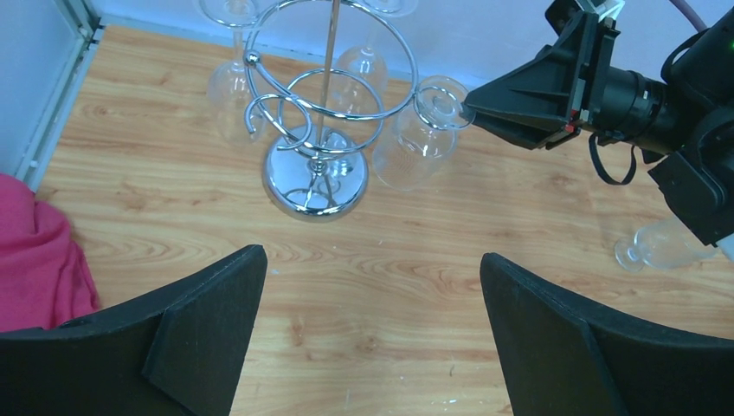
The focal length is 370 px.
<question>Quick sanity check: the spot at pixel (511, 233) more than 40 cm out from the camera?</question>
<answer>Yes.</answer>
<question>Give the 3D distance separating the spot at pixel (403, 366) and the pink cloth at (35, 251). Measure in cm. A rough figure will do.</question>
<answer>42 cm.</answer>
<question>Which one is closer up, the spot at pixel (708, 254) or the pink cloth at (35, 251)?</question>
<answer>The pink cloth at (35, 251).</answer>
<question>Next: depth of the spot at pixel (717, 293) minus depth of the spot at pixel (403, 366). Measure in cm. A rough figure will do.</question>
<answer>16 cm.</answer>
